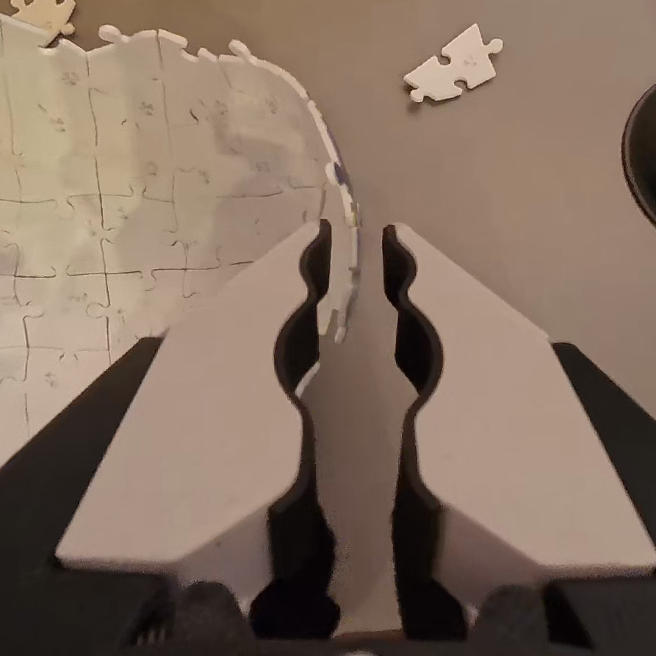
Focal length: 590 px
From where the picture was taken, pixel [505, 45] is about 237 mm away.
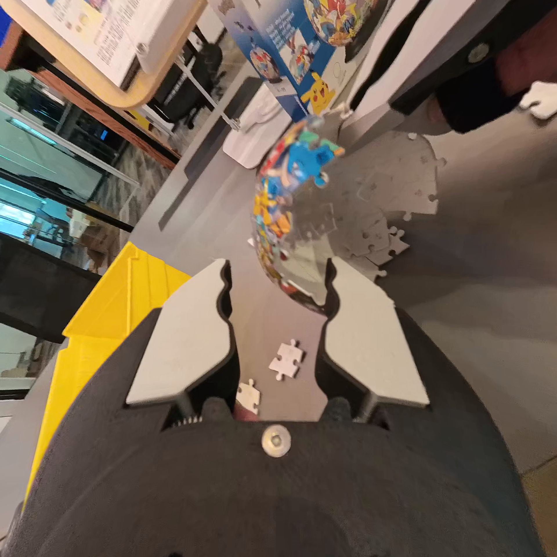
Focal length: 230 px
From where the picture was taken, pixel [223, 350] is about 73 mm away.
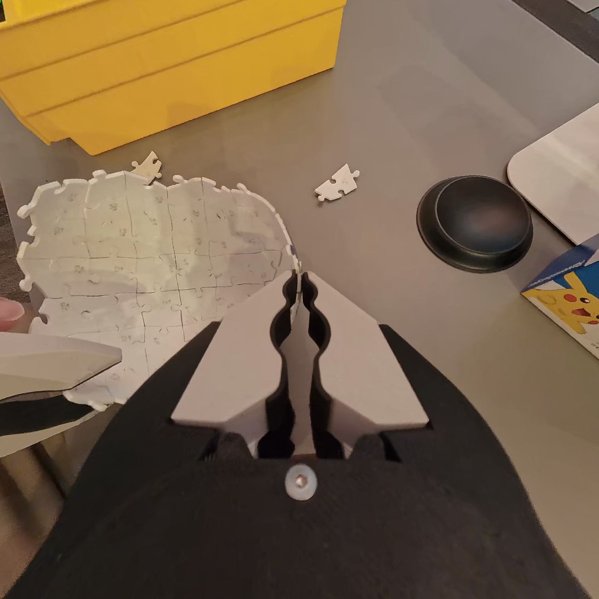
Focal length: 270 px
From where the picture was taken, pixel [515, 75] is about 268 mm away.
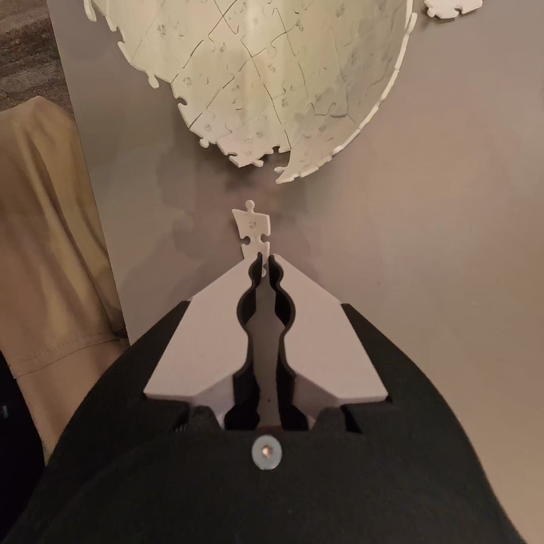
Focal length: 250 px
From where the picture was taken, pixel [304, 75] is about 157 mm away.
